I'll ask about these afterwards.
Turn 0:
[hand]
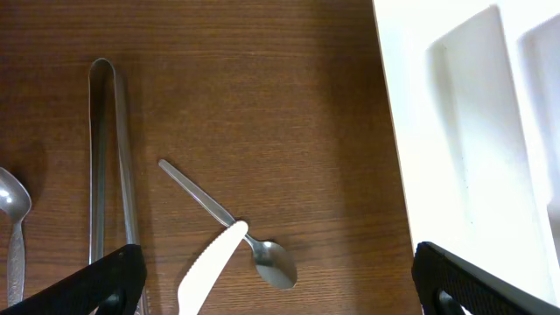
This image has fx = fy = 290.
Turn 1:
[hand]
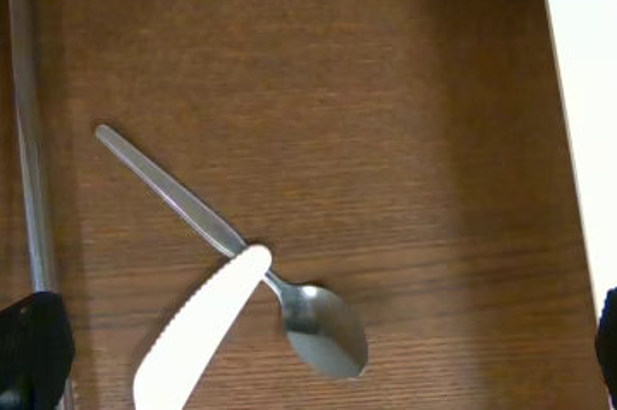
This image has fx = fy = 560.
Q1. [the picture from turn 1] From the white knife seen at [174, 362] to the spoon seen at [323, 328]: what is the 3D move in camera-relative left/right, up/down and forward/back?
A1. Right: 5.9 cm, up: 1.5 cm, back: 0.4 cm

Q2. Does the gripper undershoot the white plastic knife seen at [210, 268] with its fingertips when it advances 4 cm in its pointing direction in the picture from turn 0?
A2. Yes

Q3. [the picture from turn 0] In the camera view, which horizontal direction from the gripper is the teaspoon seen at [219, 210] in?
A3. Left

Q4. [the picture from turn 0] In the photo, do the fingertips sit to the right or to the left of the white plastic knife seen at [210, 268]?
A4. Right

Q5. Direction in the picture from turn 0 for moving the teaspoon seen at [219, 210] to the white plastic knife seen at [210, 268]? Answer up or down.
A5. Down

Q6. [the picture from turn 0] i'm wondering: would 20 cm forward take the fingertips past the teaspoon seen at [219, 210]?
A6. Yes

